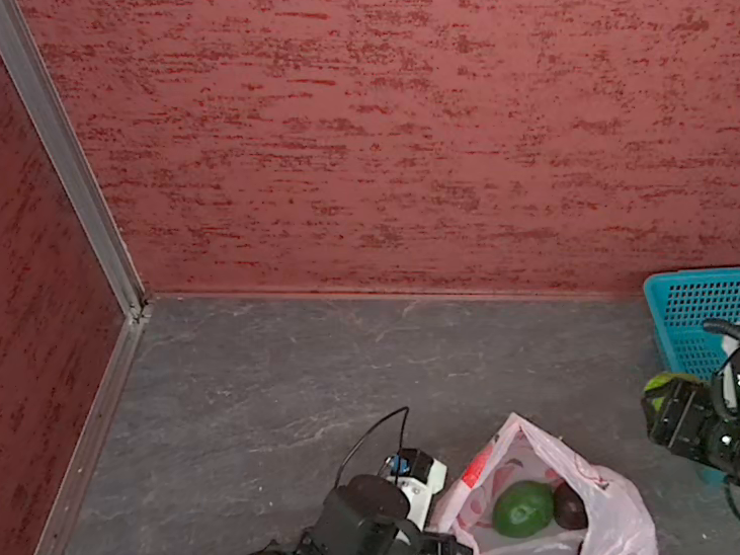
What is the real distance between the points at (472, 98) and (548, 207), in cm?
21.9
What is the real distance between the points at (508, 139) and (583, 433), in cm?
43.5
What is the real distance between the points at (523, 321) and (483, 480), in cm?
50.4
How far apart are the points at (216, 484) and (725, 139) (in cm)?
86.2
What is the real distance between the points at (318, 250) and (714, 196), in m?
0.625
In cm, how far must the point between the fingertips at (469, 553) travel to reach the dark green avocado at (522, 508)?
16.1
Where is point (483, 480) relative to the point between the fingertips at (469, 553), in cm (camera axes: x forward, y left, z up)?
-1.9, -1.4, 8.1
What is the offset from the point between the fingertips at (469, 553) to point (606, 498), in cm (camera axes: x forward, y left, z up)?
0.6, -14.9, 5.7
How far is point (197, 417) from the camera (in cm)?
108.2
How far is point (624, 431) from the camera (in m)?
1.076
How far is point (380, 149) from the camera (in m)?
1.045
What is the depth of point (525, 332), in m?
1.208
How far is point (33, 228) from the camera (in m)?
0.986
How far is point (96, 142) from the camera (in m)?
1.045
